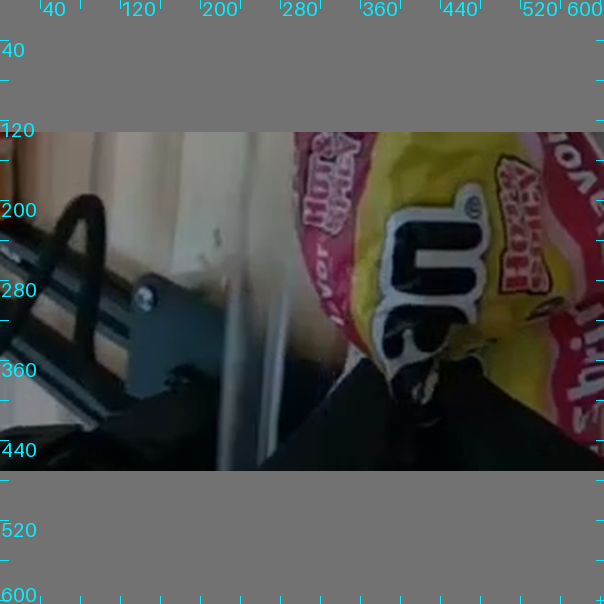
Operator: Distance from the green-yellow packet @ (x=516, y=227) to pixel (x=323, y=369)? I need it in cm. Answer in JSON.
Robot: {"answer_cm": 15.3}
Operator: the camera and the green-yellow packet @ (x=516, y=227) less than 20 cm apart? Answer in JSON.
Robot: {"answer": true}
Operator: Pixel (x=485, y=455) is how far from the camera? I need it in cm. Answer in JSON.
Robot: {"answer_cm": 7.2}
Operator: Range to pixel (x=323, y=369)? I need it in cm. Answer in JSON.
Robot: {"answer_cm": 23.8}
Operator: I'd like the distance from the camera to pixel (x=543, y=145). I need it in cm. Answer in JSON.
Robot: {"answer_cm": 9.4}
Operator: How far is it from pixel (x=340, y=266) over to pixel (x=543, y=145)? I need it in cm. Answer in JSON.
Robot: {"answer_cm": 3.5}
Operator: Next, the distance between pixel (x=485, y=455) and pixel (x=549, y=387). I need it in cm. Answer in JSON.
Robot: {"answer_cm": 4.3}
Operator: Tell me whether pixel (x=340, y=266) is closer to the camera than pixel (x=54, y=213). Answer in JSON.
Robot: {"answer": true}
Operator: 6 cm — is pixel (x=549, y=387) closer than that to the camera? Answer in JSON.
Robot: {"answer": false}
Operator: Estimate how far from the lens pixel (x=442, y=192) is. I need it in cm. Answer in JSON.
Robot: {"answer_cm": 8.6}
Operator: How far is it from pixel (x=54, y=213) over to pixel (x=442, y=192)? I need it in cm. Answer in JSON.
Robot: {"answer_cm": 30.9}
